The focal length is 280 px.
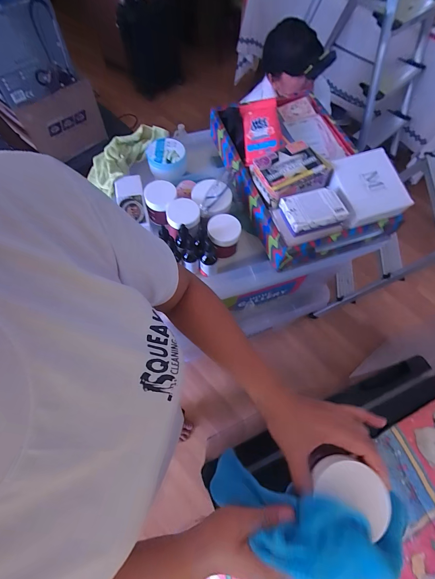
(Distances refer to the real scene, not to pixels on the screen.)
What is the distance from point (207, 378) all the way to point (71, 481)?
116.4cm

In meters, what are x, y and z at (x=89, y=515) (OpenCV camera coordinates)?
(-0.093, 0.164, 0.204)

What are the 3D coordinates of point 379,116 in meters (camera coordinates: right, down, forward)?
(0.912, -0.972, 1.583)

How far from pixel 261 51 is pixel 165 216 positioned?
194.8 cm

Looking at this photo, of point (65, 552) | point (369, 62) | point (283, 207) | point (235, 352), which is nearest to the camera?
point (65, 552)

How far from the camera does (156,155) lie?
0.735 meters

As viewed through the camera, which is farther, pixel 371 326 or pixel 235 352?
pixel 371 326

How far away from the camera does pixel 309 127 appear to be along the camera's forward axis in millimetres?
747

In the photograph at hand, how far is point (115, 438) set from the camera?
221 mm

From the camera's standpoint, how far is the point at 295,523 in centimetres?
24.0

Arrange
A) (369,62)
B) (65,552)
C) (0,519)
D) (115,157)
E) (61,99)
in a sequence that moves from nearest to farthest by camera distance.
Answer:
(0,519)
(65,552)
(115,157)
(61,99)
(369,62)

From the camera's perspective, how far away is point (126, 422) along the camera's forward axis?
0.759 feet

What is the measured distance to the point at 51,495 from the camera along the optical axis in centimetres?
18.2

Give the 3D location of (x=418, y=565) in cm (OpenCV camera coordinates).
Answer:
(29.0, 39.8, 40.5)

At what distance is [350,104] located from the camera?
1738 mm

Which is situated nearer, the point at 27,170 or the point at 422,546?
the point at 27,170

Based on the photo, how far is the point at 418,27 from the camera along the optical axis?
122.3cm

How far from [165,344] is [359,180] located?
0.550 meters

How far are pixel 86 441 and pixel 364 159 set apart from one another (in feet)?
2.216

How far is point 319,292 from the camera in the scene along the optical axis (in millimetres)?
1022

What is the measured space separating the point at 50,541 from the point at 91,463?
4.6 cm

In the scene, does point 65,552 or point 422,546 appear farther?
point 422,546

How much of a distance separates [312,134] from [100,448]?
0.818 meters
